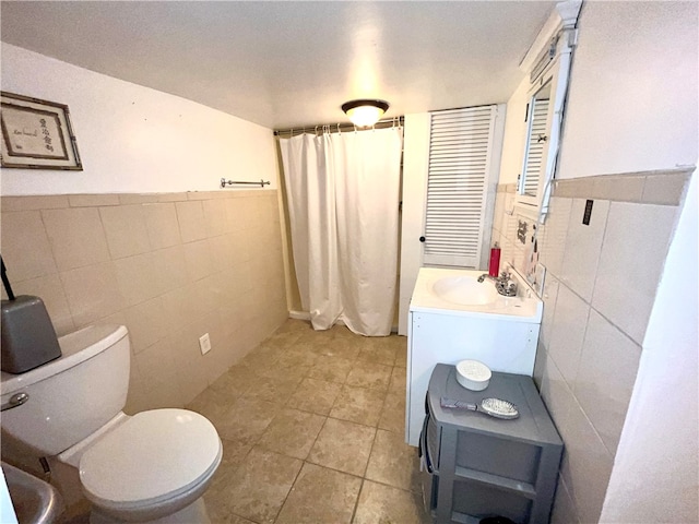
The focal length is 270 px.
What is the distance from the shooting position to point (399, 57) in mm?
1173

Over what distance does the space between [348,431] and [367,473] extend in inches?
9.8

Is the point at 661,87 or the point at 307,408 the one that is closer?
the point at 661,87

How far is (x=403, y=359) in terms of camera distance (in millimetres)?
2188

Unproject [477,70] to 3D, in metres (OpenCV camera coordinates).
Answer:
(0.63, -0.95, 1.33)

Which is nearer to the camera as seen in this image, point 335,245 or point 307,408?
point 307,408

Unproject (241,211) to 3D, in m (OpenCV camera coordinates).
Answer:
(-0.86, -0.40, 2.14)

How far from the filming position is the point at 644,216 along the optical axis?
55cm

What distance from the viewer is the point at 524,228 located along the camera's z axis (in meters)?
1.33

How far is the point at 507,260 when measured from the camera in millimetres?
1622

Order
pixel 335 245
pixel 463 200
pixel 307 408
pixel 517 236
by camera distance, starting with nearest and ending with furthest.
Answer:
pixel 517 236 → pixel 307 408 → pixel 463 200 → pixel 335 245

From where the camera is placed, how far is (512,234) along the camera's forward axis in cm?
153

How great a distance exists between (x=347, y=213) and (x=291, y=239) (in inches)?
29.2

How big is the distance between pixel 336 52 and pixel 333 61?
74mm

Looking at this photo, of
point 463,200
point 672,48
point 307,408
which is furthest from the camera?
point 463,200

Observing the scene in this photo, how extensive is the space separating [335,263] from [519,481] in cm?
192

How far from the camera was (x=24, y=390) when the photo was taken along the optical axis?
34.7 inches

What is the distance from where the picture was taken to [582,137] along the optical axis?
0.82 metres

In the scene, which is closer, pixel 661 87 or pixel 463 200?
pixel 661 87

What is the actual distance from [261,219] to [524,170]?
1.95 metres

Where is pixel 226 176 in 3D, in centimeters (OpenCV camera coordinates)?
(-91, -63, 198)

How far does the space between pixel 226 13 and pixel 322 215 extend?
5.43 ft

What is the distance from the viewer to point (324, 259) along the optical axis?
2.57 metres
